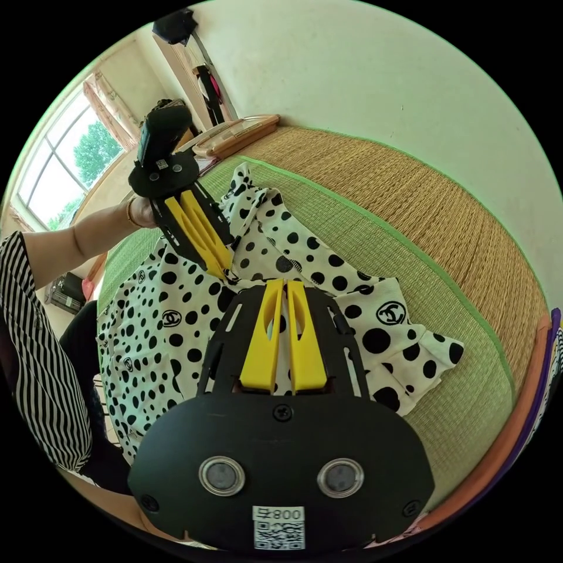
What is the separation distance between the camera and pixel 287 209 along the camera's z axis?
13.25 inches

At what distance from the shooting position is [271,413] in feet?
0.146

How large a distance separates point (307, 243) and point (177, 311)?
293 mm

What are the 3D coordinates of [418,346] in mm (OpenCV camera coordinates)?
(175, 80, 160)

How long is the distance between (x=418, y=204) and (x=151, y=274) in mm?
713

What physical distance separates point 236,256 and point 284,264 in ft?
0.361

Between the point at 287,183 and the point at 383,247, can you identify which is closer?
the point at 383,247

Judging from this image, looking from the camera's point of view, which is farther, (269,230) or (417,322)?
(269,230)

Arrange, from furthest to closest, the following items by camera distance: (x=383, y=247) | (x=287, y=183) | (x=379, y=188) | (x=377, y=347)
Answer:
1. (x=287, y=183)
2. (x=379, y=188)
3. (x=383, y=247)
4. (x=377, y=347)

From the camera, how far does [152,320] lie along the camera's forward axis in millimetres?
330

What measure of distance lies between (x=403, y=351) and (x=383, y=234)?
0.201 m

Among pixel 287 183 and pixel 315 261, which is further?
pixel 287 183

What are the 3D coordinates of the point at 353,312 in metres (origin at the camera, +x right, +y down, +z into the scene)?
(0.100, 0.039, 0.215)

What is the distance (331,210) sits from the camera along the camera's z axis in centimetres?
31.3

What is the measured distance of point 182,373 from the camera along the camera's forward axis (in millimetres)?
232

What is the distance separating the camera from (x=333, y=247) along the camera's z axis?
0.280 m

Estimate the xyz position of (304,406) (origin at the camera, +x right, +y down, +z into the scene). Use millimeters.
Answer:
(7, 41, 47)

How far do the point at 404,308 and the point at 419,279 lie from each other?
75mm

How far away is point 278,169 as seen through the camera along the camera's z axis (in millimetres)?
435

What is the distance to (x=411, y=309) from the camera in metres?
0.203

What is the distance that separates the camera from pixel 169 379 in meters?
0.251

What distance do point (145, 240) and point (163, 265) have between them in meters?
0.338

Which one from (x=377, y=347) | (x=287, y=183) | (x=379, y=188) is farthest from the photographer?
(x=287, y=183)
